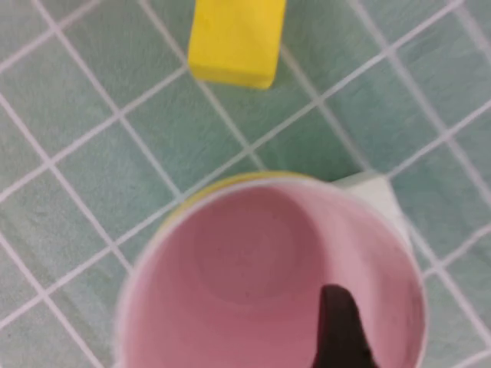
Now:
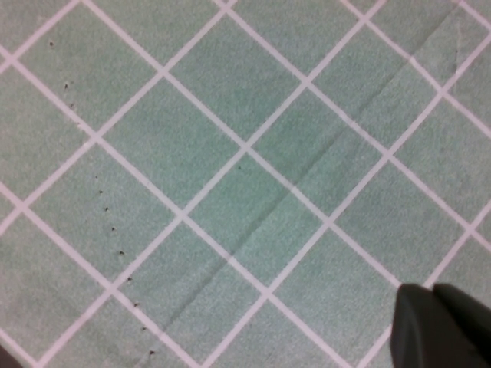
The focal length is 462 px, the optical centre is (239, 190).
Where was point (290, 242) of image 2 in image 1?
out of view
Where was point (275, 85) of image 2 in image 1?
out of view
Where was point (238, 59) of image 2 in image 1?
out of view
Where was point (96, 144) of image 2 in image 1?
out of view
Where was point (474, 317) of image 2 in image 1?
on the gripper
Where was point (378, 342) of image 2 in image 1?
out of view
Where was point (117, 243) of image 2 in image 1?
out of view
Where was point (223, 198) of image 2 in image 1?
out of view
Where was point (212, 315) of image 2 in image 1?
out of view
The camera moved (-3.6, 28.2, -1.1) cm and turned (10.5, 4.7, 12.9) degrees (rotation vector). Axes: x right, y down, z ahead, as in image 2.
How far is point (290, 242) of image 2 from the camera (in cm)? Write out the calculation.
Same point in image 1: out of view, so can't triangulate
Depth by eye ≈ 19.7 cm
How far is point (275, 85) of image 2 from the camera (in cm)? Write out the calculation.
Same point in image 1: out of view, so can't triangulate
Depth by eye ≈ 20.6 cm
